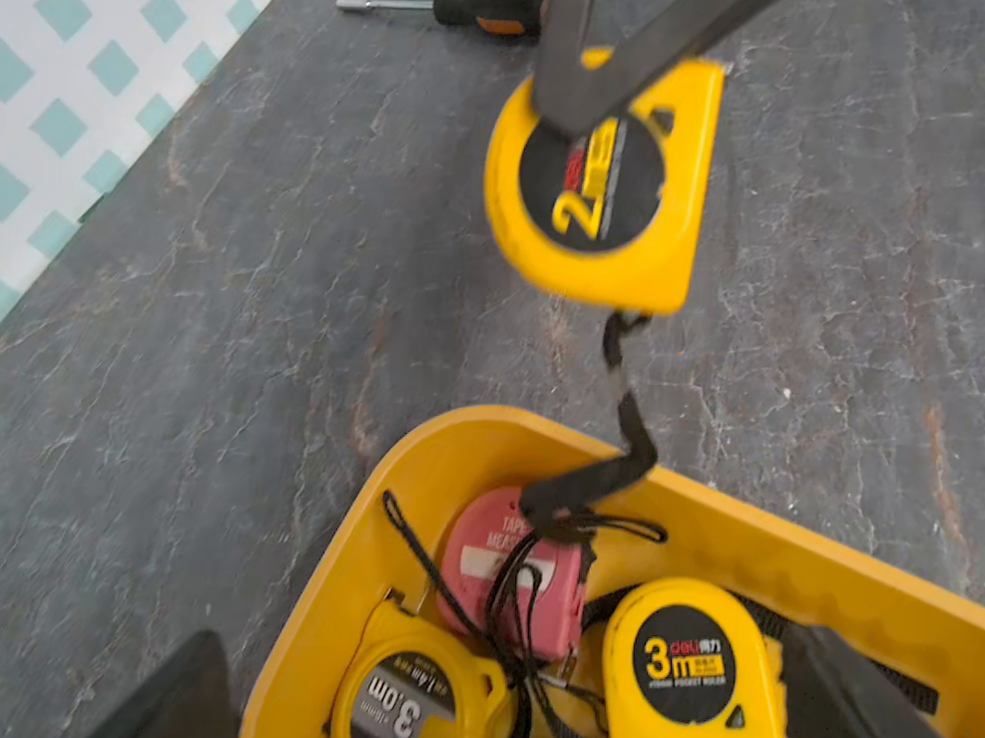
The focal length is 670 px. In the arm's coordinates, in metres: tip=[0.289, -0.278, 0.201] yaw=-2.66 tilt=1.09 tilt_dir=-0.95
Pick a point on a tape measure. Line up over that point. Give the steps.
Tape measure: pixel (604, 189)
Spot straight below the gripper: (628, 736)
Gap right in the image ≈ 0.022 m, after correcting for the viewing angle (in raw pixels, the point is left of the landing spot)
Gap up in the image ≈ 0.096 m
Image right, in the arm's axes = (cos(yaw), sin(yaw)) = (cos(-2.66), sin(-2.66)) = (-0.886, -0.463)
Image up, in the arm's axes = (-sin(yaw), cos(yaw)) = (0.463, -0.886)
Move = gap right × image right + gap up × image up = 0.022 × (-0.886, -0.463) + 0.096 × (0.463, -0.886) = (0.025, -0.095) m
New position = tip + move = (0.289, -0.278) + (0.025, -0.095) = (0.314, -0.373) m
Length of the move = √(0.025² + (-0.095)²) = 0.098 m
Lined up to begin with (within 0.02 m)? 0.098 ≥ 0.02, so no
